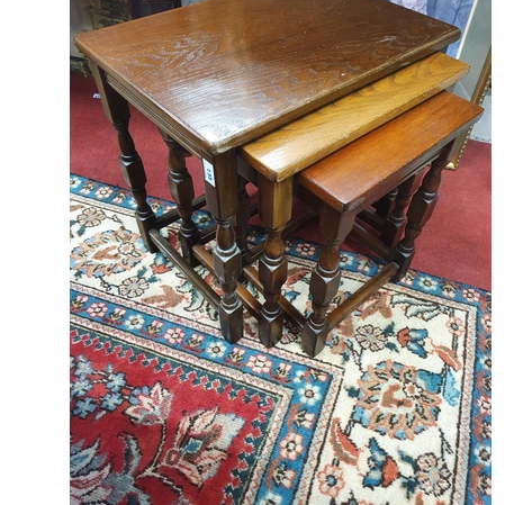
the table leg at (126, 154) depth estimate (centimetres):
128
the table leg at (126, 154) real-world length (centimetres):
43
